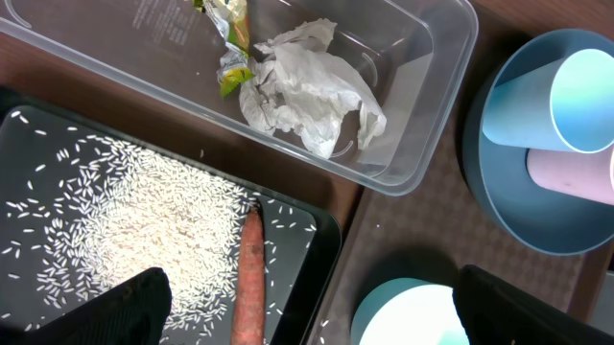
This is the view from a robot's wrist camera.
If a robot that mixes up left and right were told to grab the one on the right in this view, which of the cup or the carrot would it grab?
The carrot

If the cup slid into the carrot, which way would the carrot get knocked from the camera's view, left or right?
Left

